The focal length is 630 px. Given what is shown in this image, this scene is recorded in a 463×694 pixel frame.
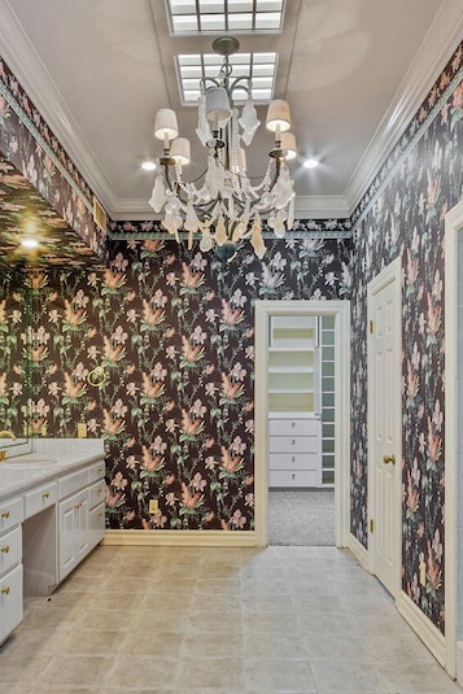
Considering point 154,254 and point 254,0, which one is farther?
point 154,254

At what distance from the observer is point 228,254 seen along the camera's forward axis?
17.6 feet

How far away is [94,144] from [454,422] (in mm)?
2765

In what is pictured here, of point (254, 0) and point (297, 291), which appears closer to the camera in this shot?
point (254, 0)

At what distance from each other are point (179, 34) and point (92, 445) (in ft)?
10.8

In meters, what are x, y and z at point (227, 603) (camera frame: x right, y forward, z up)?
(-0.03, 3.76, -1.58)

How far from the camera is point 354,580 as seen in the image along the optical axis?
14.0 ft

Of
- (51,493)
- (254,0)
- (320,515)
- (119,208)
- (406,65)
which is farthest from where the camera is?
(320,515)

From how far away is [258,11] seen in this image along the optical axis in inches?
102

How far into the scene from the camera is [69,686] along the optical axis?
2633 millimetres

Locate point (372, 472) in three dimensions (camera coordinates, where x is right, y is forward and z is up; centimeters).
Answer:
(99, 441, -89)

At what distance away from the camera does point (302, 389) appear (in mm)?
8229

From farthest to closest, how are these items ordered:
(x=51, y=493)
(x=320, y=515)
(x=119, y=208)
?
1. (x=320, y=515)
2. (x=119, y=208)
3. (x=51, y=493)

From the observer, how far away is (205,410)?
527cm

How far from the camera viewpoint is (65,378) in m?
5.27

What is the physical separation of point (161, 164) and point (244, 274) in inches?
96.0

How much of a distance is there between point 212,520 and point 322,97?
3352mm

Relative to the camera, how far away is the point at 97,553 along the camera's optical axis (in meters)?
4.89

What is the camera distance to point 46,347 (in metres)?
5.27

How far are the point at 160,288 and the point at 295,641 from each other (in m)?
3.10

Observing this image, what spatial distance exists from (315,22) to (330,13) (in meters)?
0.08

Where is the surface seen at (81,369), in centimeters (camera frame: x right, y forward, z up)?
(-128, 527, -20)

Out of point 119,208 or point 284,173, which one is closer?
point 284,173
